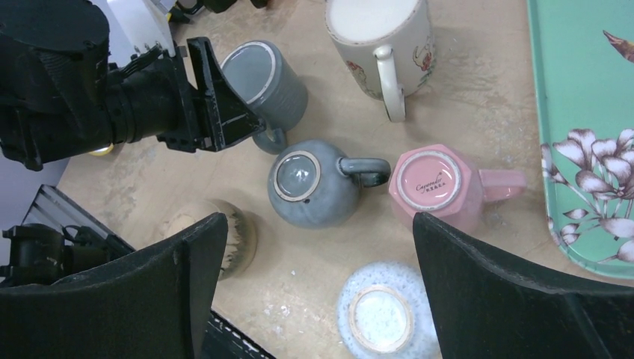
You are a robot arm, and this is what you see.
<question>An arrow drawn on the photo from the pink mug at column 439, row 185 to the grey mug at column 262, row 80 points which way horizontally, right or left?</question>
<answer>left</answer>
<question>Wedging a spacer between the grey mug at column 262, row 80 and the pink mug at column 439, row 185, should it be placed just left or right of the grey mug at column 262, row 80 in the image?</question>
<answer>right</answer>
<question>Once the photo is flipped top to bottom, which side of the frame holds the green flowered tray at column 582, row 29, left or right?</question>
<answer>right</answer>
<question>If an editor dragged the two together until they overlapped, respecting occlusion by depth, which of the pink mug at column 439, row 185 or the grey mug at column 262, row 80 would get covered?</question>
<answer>the grey mug</answer>
